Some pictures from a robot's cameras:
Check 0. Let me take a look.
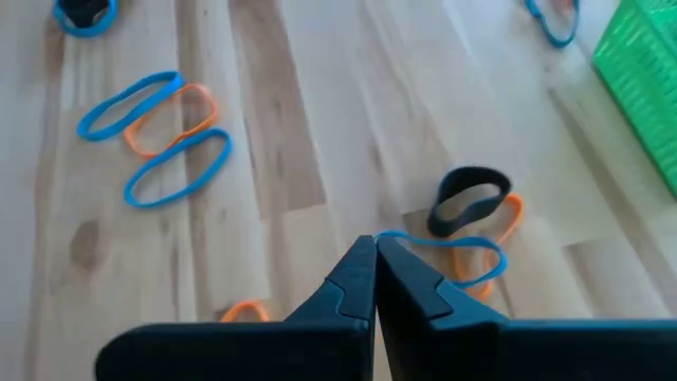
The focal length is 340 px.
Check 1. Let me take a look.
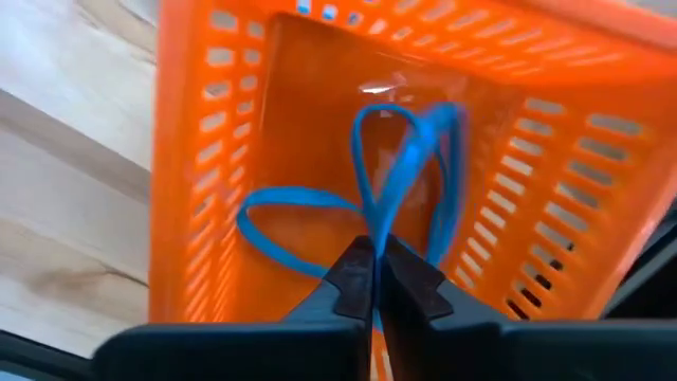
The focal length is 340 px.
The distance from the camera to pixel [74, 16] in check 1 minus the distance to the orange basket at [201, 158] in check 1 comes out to 0.025 m.
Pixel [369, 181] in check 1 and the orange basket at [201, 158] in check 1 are 0.067 m apart.
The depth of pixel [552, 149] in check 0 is 0.237 m.
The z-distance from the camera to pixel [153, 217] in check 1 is 0.067 m.
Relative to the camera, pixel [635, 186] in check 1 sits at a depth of 0.085 m.
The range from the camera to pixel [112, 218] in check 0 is 0.217 m.
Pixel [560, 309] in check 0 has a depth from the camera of 0.198 m.
